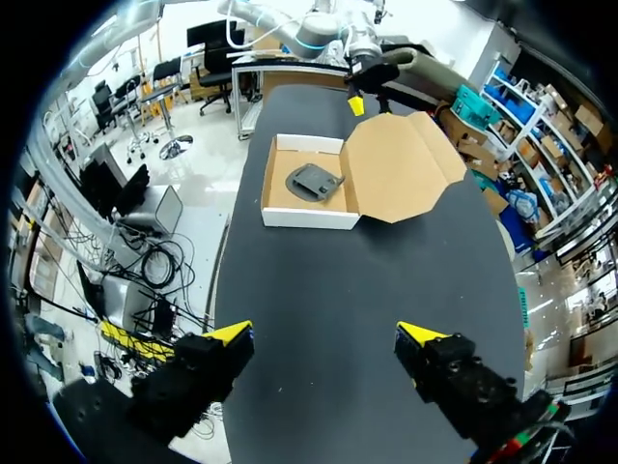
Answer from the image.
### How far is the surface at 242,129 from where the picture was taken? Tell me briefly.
Maybe 1393 mm.

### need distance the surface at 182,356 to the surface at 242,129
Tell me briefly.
Looks like 1790 mm.

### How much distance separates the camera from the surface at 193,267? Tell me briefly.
881 mm from the camera.

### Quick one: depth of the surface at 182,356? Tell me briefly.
Close to 60 mm.

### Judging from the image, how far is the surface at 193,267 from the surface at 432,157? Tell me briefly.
Estimated: 1061 mm.

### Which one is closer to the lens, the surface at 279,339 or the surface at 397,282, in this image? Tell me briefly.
The nearer one is the surface at 279,339.

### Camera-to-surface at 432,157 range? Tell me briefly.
It's about 263 mm away.

